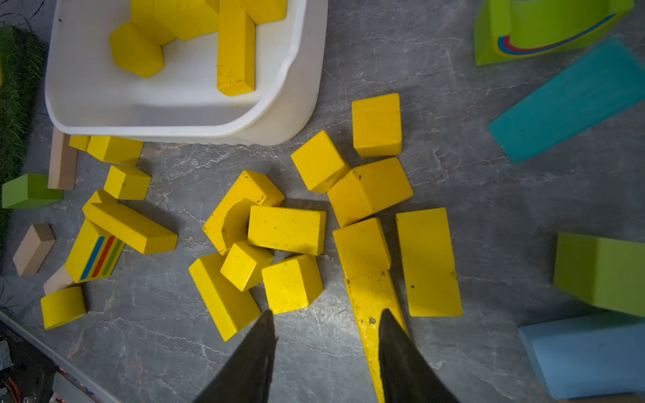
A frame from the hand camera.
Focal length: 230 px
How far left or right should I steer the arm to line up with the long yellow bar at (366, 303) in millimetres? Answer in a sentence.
The side-to-side move that centers the gripper on the long yellow bar at (366, 303) is 27 millimetres right.

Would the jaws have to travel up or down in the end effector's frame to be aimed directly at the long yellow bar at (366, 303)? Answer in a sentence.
In the gripper frame, the vertical direction toward the long yellow bar at (366, 303) is down.

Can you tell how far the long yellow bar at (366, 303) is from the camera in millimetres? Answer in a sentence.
Measured from the camera, the long yellow bar at (366, 303) is 150 millimetres away.

